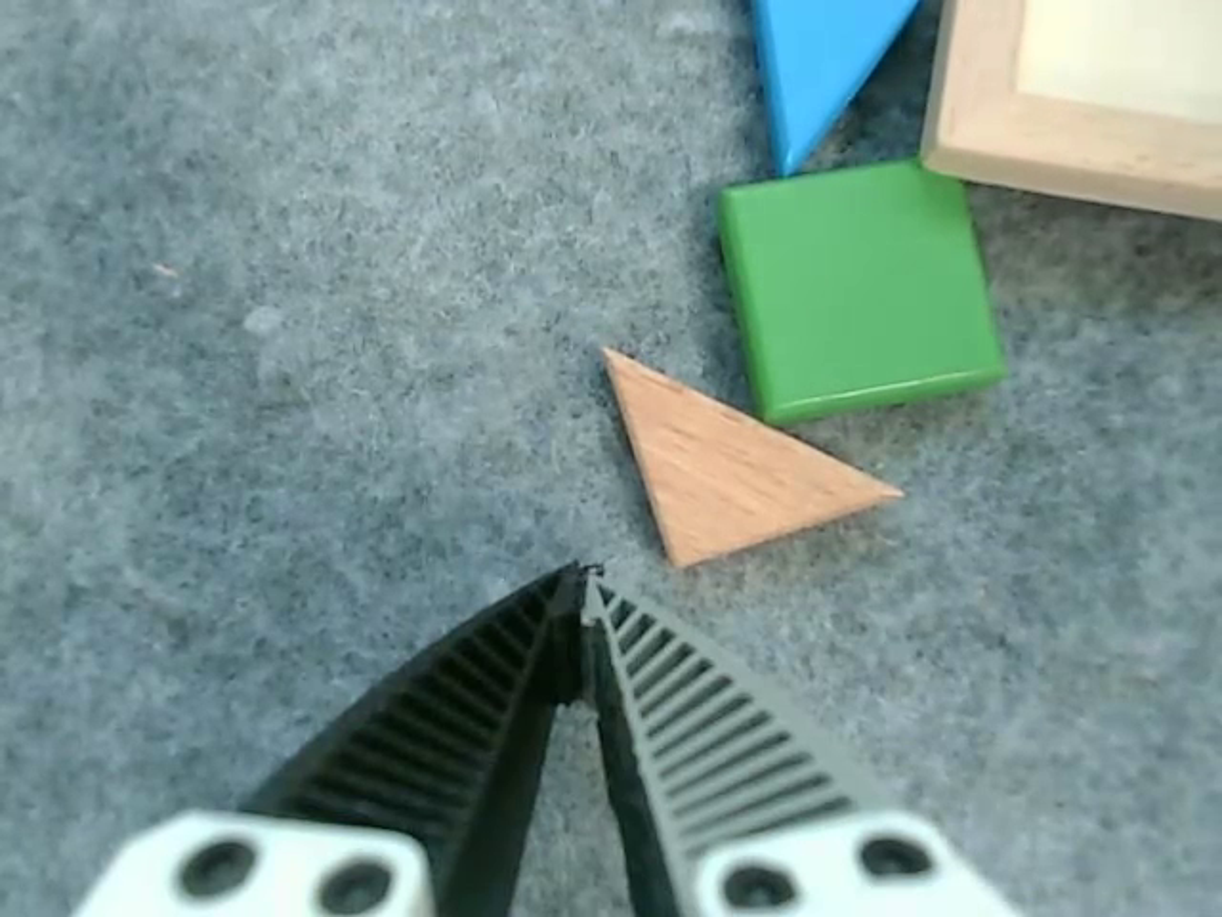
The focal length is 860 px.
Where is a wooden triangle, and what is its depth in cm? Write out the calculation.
Pixel: (736, 465)
Opposite edges: (682, 566), (753, 419)
Span in pixels = sqrt((753 - 682)^2 + (566 - 419)^2) = 163 px
Actual span: about 2.4 cm
Distance from the camera = focal length * actual span / span in pixels = 860 * 2.4 / 163 = 12.7 cm
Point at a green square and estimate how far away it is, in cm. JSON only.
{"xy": [860, 287], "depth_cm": 12.6}
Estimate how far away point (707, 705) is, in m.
0.094
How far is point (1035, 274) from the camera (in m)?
0.134
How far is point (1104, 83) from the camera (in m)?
0.131
